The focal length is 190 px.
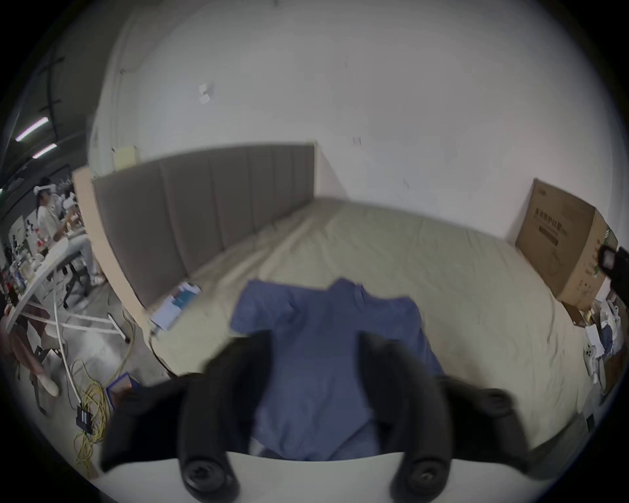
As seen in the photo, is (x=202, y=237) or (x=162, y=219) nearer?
(x=162, y=219)

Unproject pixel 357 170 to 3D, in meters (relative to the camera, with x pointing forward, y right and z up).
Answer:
(1.084, 0.267, 0.520)

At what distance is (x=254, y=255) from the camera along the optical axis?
56.3 centimetres

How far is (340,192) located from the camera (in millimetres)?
1198

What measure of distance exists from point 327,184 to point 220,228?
2.805 feet

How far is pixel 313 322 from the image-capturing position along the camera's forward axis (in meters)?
0.366

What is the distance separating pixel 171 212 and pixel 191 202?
64 millimetres

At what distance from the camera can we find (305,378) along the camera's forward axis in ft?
0.862

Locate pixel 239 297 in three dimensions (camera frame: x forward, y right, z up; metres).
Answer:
(0.406, -0.175, -0.106)

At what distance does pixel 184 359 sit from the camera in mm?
257

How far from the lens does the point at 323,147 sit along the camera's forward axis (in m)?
1.087

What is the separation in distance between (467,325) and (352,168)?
1.048 meters

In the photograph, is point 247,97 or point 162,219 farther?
point 247,97

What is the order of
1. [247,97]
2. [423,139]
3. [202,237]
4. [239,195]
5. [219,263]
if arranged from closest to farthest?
[202,237], [219,263], [239,195], [423,139], [247,97]

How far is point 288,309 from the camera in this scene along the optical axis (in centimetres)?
38.7

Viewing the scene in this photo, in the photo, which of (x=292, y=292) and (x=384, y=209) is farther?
(x=384, y=209)

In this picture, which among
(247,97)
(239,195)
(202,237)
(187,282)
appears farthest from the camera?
(247,97)

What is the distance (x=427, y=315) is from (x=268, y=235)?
1.913 ft

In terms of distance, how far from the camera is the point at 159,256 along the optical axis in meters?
0.353

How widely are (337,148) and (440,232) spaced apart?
786 mm

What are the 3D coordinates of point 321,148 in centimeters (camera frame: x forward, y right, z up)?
(109.8, 4.2, 67.7)

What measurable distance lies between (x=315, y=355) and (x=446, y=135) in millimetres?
1229

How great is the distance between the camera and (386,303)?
1.353 feet
